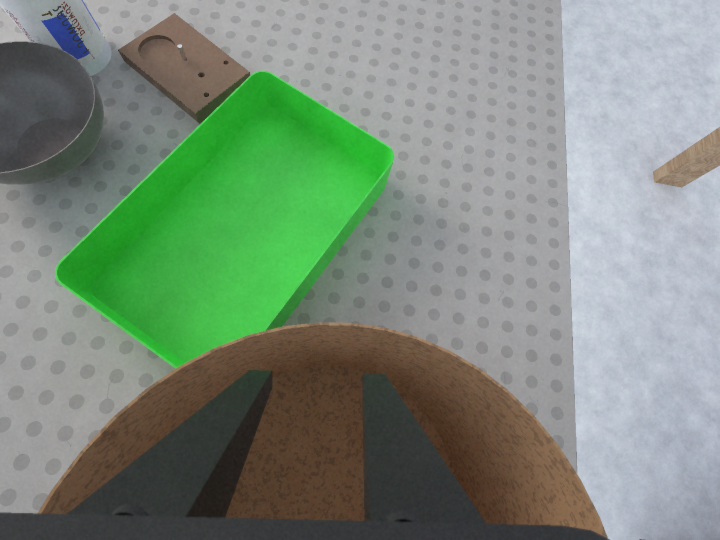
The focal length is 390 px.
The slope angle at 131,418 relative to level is 89°.
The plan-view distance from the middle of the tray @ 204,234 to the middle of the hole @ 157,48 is 9.2 inches.
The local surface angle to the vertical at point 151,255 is 90°.
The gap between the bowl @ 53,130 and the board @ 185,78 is 2.3 inches.
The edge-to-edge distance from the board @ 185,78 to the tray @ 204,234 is 1.3 inches.
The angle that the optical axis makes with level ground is 71°.
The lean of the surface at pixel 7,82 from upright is 33°.
